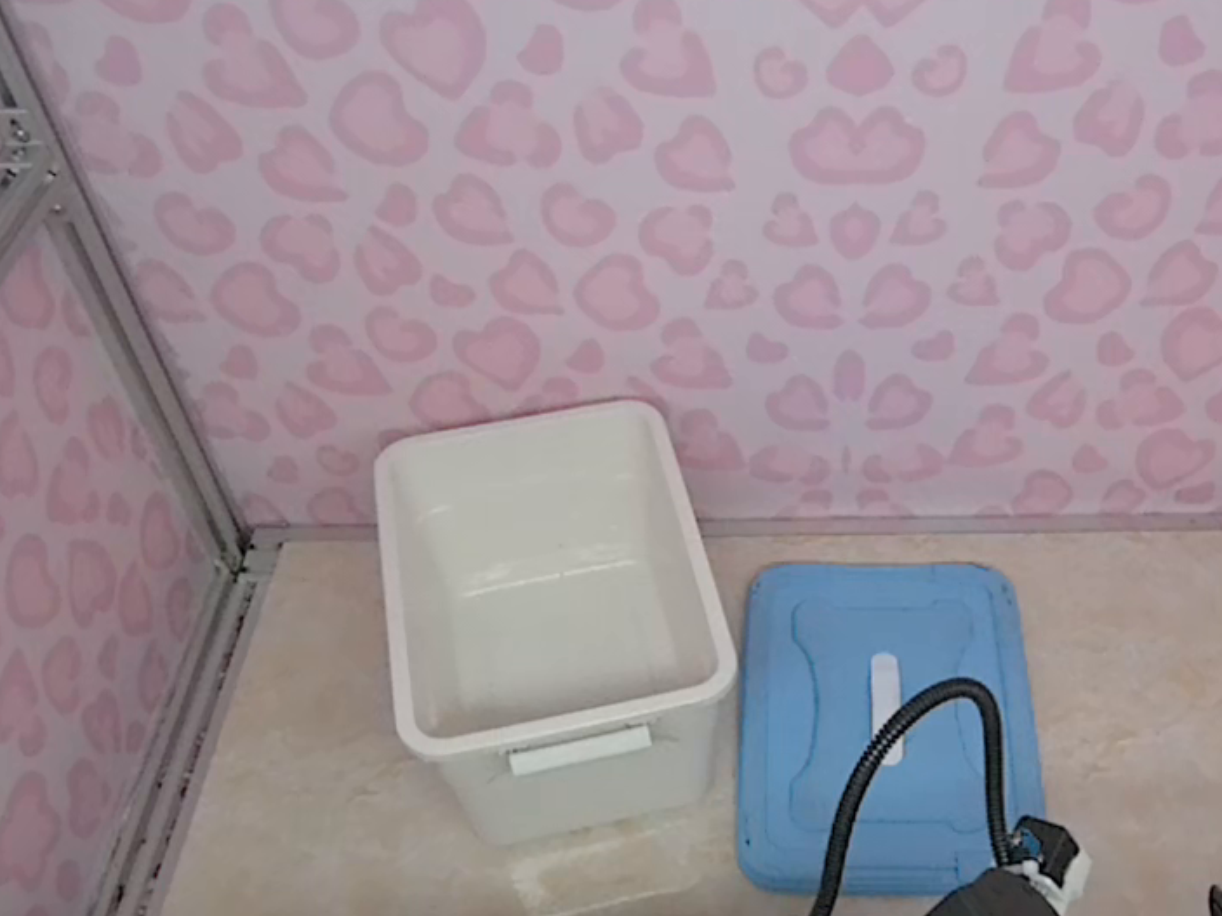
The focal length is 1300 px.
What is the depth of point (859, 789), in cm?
62.1
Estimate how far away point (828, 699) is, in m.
1.091
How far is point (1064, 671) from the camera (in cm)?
112.6
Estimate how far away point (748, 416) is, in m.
1.177
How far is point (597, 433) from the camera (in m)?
1.091
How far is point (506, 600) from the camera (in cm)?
116.2
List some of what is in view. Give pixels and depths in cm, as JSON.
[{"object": "white plastic storage bin", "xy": [555, 631], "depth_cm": 115.4}]
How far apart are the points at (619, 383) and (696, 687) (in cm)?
36.4
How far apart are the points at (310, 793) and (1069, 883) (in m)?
0.633
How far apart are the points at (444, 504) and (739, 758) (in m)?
0.337
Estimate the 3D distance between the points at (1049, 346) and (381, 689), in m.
0.622
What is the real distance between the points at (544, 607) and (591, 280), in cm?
28.6
